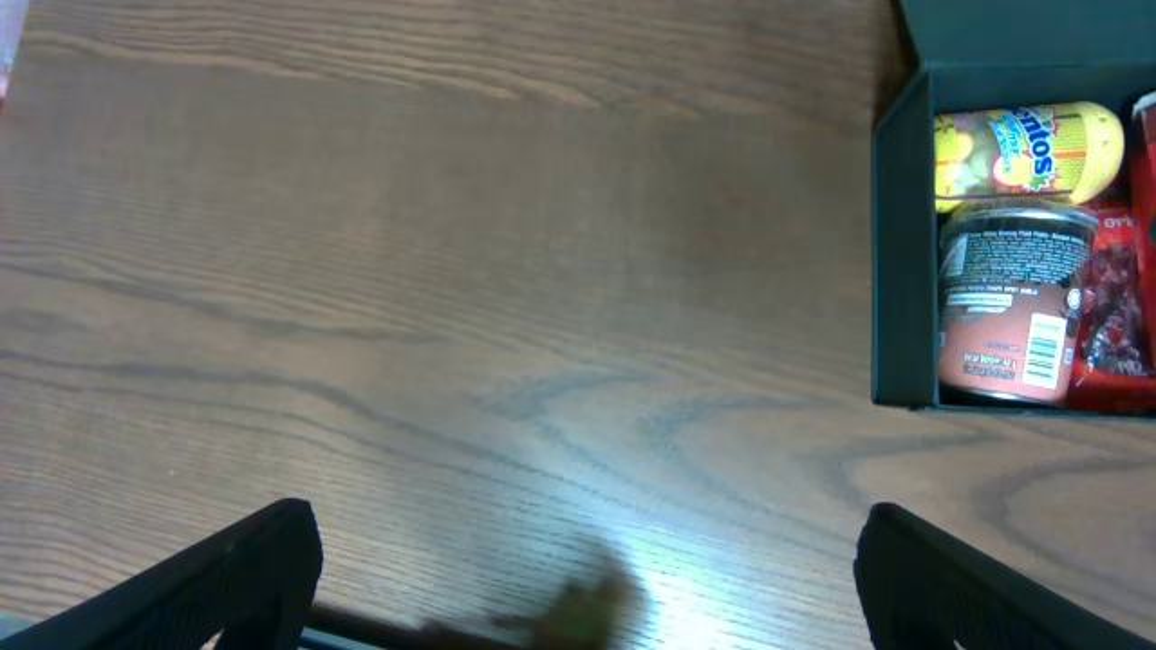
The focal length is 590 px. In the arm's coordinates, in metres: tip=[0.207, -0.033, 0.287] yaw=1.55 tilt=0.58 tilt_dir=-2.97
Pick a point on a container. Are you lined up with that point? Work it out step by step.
Container: at (1017, 246)
Going straight down, the gripper lands at: (635, 428)
Offset right in the image ~ 0.200 m
Offset up in the image ~ 0.101 m
Image right, in the arm's axes = (cos(yaw), sin(yaw)) = (cos(1.55), sin(1.55)) = (0.021, 1.000)
Image up, in the arm's axes = (-sin(yaw), cos(yaw)) = (-1.000, 0.021)
Move = offset right * image right + offset up * image up = 0.200 * (0.021, 1.000) + 0.101 * (-1.000, 0.021) = (-0.097, 0.202) m
Target = tip + move = (0.207, -0.033) + (-0.097, 0.202) = (0.110, 0.169) m
Length of the move = sqrt((-0.097)**2 + 0.202**2) = 0.224 m
Lined up (within 0.02 m)? 0.224 >= 0.02, so no
